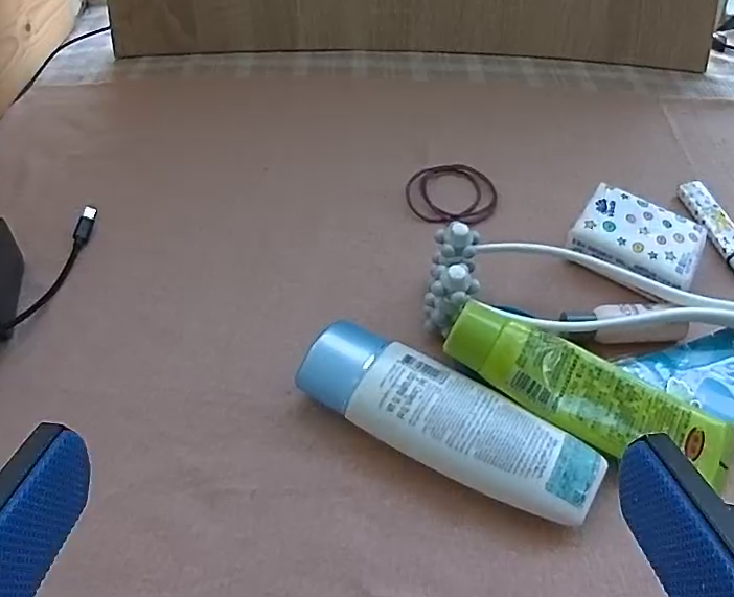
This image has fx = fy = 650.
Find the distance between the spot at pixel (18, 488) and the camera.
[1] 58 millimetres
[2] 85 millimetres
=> [2] 85 millimetres
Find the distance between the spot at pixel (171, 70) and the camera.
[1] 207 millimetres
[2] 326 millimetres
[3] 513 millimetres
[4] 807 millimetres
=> [3] 513 millimetres
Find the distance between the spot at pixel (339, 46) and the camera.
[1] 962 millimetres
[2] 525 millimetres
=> [2] 525 millimetres
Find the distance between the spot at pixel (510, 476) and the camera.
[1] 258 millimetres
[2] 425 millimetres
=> [1] 258 millimetres
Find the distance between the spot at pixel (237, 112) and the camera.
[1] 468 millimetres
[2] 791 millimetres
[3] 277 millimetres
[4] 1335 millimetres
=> [1] 468 millimetres
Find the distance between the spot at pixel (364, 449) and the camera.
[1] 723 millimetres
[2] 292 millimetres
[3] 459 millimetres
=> [2] 292 millimetres
